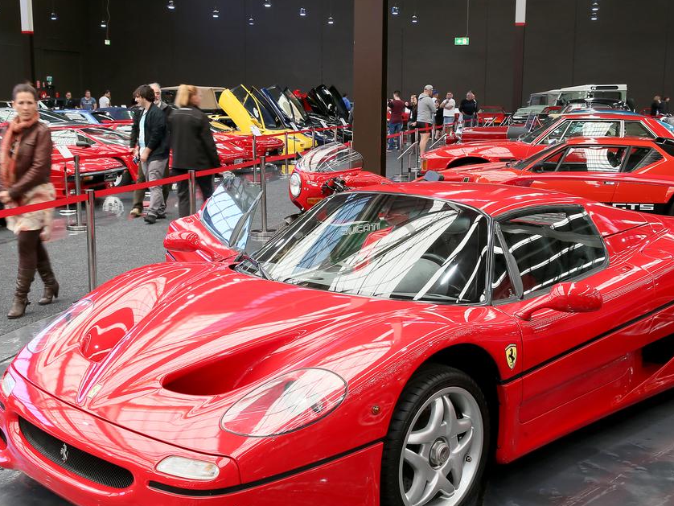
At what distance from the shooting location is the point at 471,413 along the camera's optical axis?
2642 mm

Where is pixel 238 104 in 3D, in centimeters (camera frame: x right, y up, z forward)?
(-208, 313, 1583)

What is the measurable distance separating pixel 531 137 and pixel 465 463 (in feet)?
30.3

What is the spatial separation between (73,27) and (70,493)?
39067 millimetres

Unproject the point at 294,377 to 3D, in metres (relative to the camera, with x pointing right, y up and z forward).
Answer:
(-0.13, -0.39, 2.33)

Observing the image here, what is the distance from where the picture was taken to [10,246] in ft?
25.9

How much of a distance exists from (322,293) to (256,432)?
87cm

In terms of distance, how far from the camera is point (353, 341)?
8.08 ft

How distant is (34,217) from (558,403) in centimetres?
388

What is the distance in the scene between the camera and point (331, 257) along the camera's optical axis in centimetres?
319

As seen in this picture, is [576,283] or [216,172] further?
[216,172]

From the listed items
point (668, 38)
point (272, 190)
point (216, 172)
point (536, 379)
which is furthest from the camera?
point (668, 38)

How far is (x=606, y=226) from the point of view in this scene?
3.85 m

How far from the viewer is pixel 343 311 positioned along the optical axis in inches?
106

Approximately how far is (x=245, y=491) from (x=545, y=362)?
137 centimetres

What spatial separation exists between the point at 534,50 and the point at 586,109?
19.9m

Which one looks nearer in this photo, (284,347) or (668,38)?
(284,347)

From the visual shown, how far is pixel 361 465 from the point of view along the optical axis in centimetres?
226

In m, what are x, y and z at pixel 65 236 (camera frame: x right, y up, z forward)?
(-3.05, 0.19, 8.44)

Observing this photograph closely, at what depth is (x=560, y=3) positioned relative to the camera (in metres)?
33.2

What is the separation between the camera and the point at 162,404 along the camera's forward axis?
230 centimetres

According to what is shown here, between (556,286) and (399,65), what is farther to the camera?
(399,65)

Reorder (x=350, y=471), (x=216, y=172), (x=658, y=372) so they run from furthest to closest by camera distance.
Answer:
(x=216, y=172)
(x=658, y=372)
(x=350, y=471)
